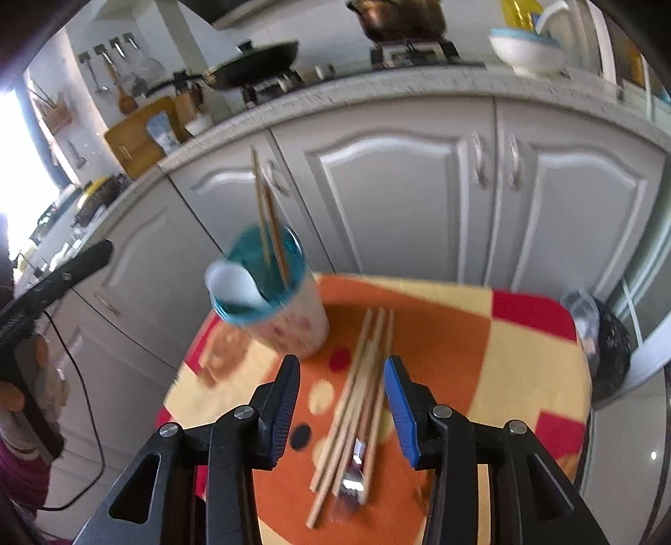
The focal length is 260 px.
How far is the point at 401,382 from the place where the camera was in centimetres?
9.6

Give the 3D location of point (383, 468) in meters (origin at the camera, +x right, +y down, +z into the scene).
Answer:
(0.047, 0.178, 0.224)

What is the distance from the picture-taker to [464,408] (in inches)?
9.30

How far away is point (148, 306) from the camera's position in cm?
65.9

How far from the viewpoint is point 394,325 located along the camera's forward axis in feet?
1.072

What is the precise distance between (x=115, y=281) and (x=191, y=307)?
12.34 inches

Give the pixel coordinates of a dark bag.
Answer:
(608, 344)

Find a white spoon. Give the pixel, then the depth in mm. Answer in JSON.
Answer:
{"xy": [231, 281], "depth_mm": 266}

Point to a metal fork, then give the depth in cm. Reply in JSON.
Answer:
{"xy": [352, 482], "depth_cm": 22.1}

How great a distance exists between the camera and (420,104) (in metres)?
0.331

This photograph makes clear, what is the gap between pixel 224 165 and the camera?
0.570 meters

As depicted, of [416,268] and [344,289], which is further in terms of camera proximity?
[416,268]

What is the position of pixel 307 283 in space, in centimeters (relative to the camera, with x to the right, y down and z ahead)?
(-3.3, -1.5, 27.0)

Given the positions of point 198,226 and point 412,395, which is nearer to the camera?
point 412,395

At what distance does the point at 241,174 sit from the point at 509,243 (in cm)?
68.0

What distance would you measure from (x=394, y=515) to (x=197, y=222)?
963mm

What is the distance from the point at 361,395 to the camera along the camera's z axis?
28.0 centimetres

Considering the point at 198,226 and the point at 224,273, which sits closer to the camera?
the point at 224,273

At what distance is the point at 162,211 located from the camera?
660 mm

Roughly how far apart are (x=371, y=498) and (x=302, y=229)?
64.5cm
